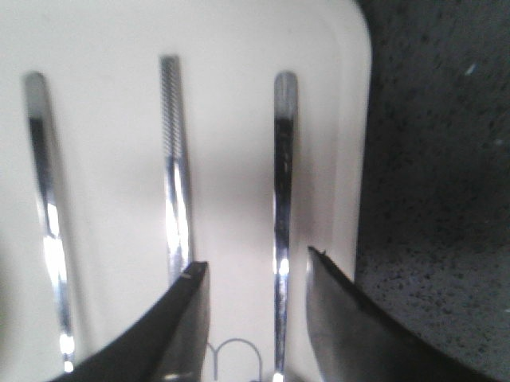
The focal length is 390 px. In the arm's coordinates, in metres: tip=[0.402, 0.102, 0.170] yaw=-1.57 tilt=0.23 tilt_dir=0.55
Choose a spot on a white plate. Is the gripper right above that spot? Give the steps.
White plate: pixel (96, 51)
Going straight down, the gripper lands at: (277, 229)
Offset right in the picture ≈ -0.074 m
Offset up in the picture ≈ 0.079 m
Picture right, in the arm's axes = (cos(yaw), sin(yaw)) = (cos(-1.57), sin(-1.57)) = (0.001, -1.000)
Picture up, in the arm's axes = (-sin(yaw), cos(yaw)) = (1.000, 0.001)
Move = offset right × picture right + offset up × picture up = -0.074 × (0.001, -1.000) + 0.079 × (1.000, 0.001) = (0.079, 0.074) m
New position = tip + move = (0.402, 0.102) + (0.079, 0.074) = (0.481, 0.176) m
Length of the move = √(0.079² + 0.074²) = 0.108 m
Lined up (within 0.02 m)? 0.108 ≥ 0.02, so no
